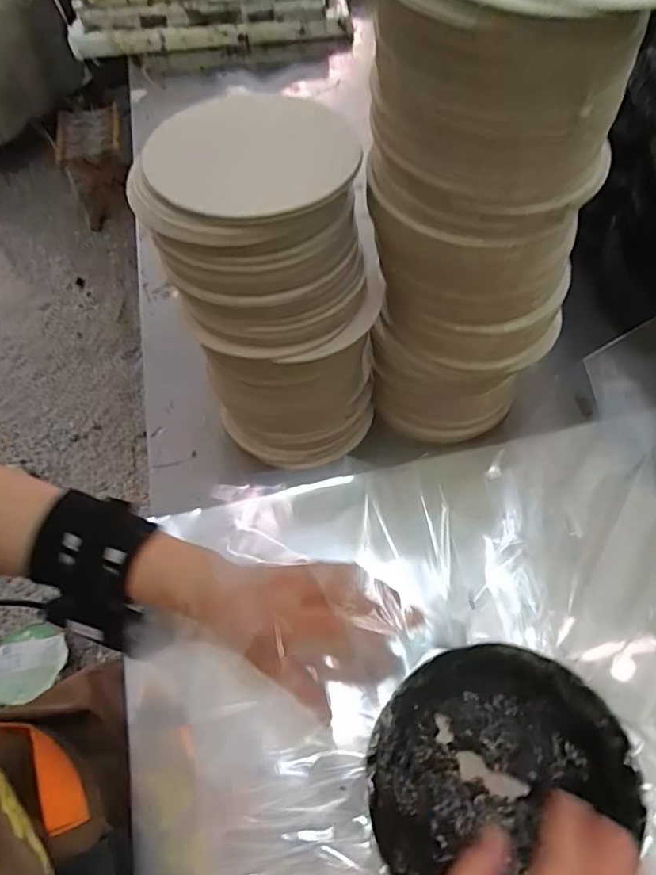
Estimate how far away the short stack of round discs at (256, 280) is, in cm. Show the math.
Edge pixels: (199, 102), (348, 453)
Physical size ~ 31.5 cm
Size in the image = sqrt((348 - 199)**2 + (453 - 102)**2) = 381 px
Focal length ~ 560 px
Depth = focal length * physical size / size in the image = 560 * 31.5 / 381 = 46.3 cm
